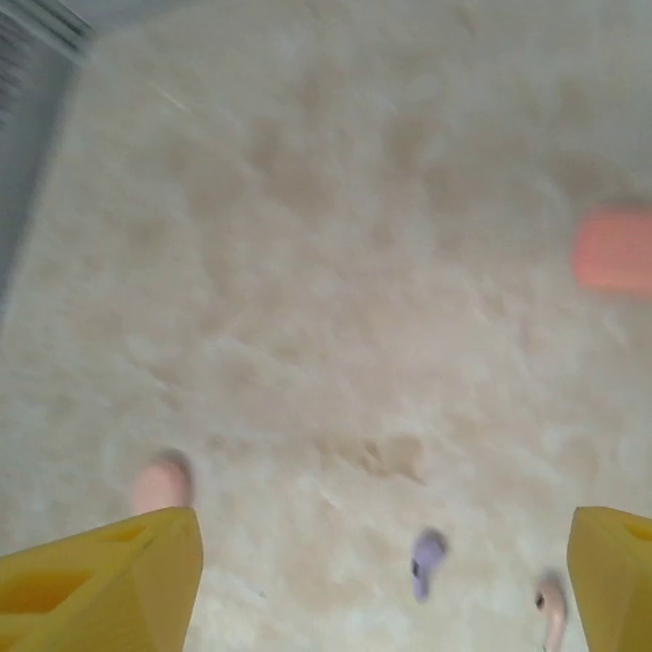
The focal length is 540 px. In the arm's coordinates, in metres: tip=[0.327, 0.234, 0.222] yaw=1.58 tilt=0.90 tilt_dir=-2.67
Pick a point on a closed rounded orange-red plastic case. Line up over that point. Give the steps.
Closed rounded orange-red plastic case: at (636, 251)
Spot straight below the gripper: (588, 517)
Error right in the picture ≈ 0.043 m
Error up in the picture ≈ 0.126 m
Picture right, in the arm's axes = (cos(yaw), sin(yaw)) = (cos(1.58), sin(1.58)) = (-0.009, 1.000)
Picture up, in the arm's axes = (-sin(yaw), cos(yaw)) = (-1.000, -0.009)
Move = error right * picture right + error up * picture up = 0.043 * (-0.009, 1.000) + 0.126 * (-1.000, -0.009) = (-0.126, 0.042) m
New position = tip + move = (0.327, 0.234) + (-0.126, 0.042) = (0.201, 0.276) m
Distance to move = sqrt((-0.126)^2 + 0.042^2) = 0.133 m
Lined up before moving (within 0.02 m)? 0.133 >= 0.02, so no
